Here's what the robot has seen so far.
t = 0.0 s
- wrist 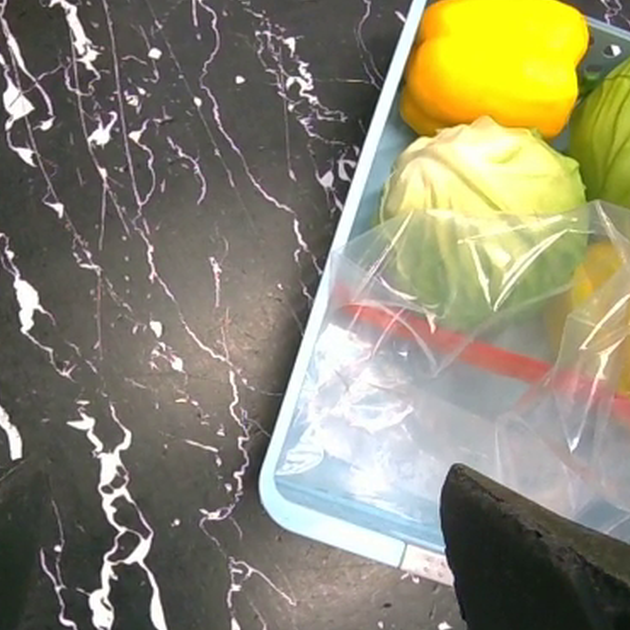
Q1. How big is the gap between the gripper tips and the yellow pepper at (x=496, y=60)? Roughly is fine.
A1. Approximately 26 cm.

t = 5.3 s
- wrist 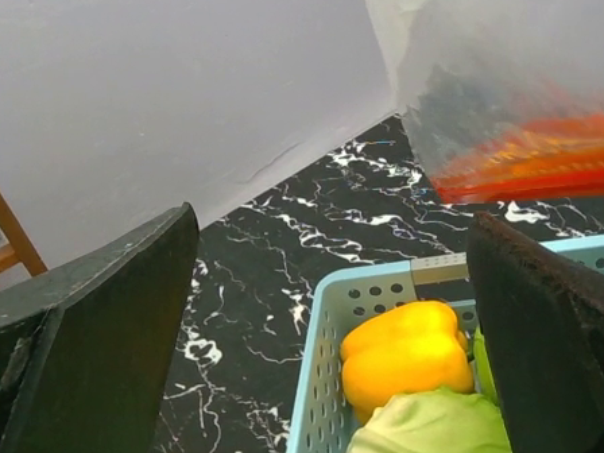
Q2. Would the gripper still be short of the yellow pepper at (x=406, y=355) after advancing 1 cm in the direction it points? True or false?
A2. True.

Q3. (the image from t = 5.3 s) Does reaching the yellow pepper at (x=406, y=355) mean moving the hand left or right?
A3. Right.

